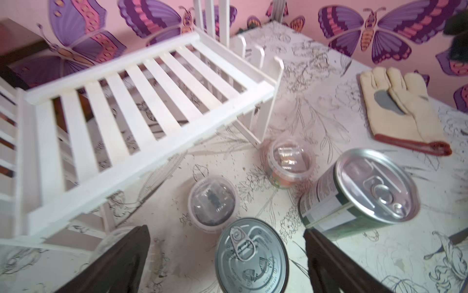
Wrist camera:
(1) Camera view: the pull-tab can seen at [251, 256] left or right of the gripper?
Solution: Right for the pull-tab can seen at [251, 256].
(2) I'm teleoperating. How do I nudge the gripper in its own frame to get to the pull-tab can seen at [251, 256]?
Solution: Go 0.025 m to the right, 0.082 m down and 0.037 m forward.
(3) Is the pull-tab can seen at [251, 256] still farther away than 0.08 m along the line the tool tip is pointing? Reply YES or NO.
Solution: NO
